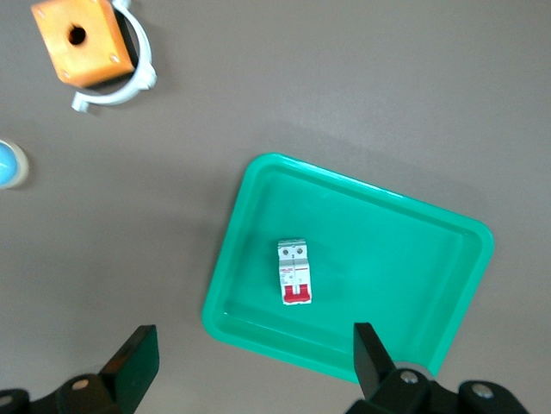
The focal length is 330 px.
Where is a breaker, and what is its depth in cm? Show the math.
Pixel: (294, 272)
Opposite edges: (291, 240), (297, 304)
Size in the image = √((297 − 291)² + (304 − 240)²) = 64 px
Actual size ≈ 7.6 cm
Distance = focal length × actual size / size in the image = 330 × 7.6 / 64 = 39.2 cm
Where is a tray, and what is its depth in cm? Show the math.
Pixel: (225, 260)
Opposite edges: (224, 238), (462, 318)
Size in the image = √((462 − 224)² + (318 − 238)²) = 251 px
Actual size ≈ 33.0 cm
Distance = focal length × actual size / size in the image = 330 × 33.0 / 251 = 43.4 cm
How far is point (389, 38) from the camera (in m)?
0.41
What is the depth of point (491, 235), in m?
0.41
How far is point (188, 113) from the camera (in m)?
0.42
